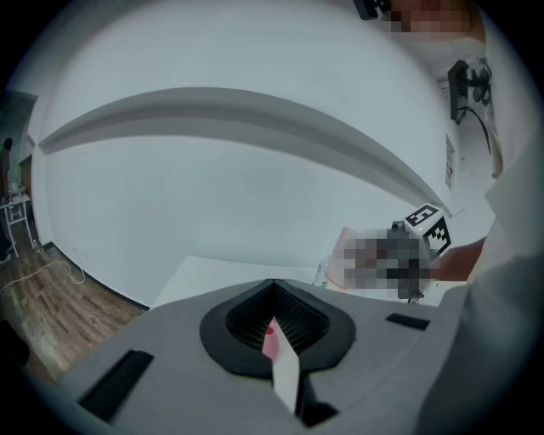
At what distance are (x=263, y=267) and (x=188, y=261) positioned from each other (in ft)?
1.203

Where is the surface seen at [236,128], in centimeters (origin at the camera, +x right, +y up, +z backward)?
(-16.4, 40.7, -50.2)

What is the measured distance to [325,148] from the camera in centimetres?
57.7

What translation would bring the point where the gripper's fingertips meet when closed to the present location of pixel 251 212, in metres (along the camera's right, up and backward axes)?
(-0.112, 0.079, -0.493)

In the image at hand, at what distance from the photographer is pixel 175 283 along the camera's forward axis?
380 mm

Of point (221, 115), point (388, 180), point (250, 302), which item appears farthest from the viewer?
point (388, 180)

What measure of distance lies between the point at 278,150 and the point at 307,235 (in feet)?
1.488

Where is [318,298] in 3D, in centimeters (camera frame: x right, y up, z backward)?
(2.9, -5.1, -7.1)

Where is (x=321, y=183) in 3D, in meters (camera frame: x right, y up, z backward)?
(0.247, 0.174, -0.618)

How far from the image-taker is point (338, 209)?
2.180 ft

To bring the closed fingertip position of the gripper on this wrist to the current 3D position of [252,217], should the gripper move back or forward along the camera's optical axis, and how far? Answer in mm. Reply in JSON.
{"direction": "forward", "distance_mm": 499}

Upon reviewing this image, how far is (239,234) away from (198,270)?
0.824 ft

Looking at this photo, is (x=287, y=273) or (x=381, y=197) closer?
(x=287, y=273)

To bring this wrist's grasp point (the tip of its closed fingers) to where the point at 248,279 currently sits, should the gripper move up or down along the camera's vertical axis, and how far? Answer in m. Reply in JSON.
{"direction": "down", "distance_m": 0.209}

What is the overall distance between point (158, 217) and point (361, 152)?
116.8 centimetres

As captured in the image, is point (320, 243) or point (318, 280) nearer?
point (318, 280)

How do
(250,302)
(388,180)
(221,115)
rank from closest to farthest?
(250,302)
(221,115)
(388,180)

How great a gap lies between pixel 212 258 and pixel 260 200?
0.392m

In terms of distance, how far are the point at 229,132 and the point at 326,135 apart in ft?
1.551

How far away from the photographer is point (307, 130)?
544mm

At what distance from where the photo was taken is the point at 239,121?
1.622 feet

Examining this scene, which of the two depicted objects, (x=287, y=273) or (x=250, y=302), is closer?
(x=250, y=302)

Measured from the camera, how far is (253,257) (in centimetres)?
66.0

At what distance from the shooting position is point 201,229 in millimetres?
588

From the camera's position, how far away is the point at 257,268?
603 mm

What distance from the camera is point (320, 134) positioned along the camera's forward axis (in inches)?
21.88

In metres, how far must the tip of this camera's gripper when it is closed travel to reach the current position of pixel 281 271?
0.547
